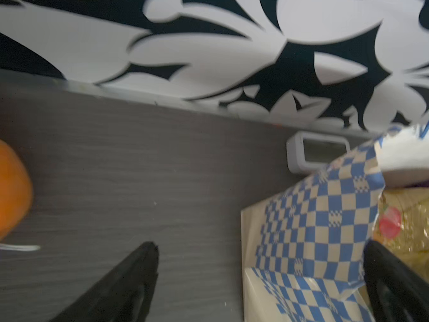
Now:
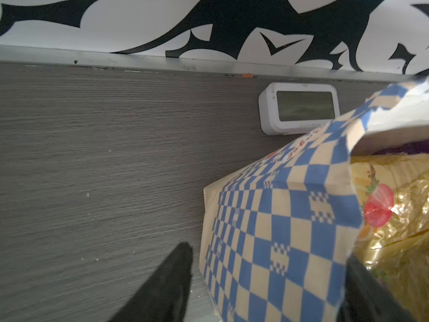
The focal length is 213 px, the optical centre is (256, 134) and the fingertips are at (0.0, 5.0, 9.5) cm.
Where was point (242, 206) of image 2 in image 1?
[298, 202]
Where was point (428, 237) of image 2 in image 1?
out of view
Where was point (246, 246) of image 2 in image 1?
[309, 219]
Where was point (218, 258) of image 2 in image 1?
[277, 242]
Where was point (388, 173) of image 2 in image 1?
[395, 199]
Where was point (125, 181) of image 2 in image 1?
[182, 196]
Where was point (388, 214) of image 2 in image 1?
[397, 229]
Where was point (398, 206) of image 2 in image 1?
[404, 223]
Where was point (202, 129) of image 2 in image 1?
[241, 162]
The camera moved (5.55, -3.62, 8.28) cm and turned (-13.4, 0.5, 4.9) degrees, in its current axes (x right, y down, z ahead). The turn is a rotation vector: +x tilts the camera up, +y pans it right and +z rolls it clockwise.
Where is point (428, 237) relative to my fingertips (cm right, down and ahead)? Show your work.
Match in image 1: out of view, so can't triangulate
Depth by eye ≈ 19.7 cm
Right of the camera ≈ 16.0 cm
Down from the camera ≈ 8.9 cm
Offset = (right, down, depth) - fingertips = (16.0, 8.9, 19.7) - (0.0, 5.0, 9.5) = (16.0, 3.9, 10.2) cm
Between the fingers? no
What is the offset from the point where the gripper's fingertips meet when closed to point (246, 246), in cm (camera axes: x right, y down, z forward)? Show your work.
Match in image 1: (309, 219)
Lens distortion: small
Without the rotation = (309, 219) rotated by (13.4, -0.5, -4.9) degrees = (309, 161)
Parallax in y = 161 - 246 = -85 px
Pixels from centre = 161 - 134 = 27 px
Depth = (focal length × move down - pixels from centre × move ahead) / parallax = (213 × (-3.62) - 27 × 8.28) / (-85) = (-771.06 - 223.56) / (-85) = -994.62 / (-85) = 11.7 cm
Right of the camera ≈ -0.5 cm
Down from the camera ≈ 5.8 cm
Offset = (right, down, depth) - fingertips = (-0.5, 5.8, 11.7) - (0.0, 5.0, 9.5) = (-0.5, 0.8, 2.2) cm
Between the fingers? no
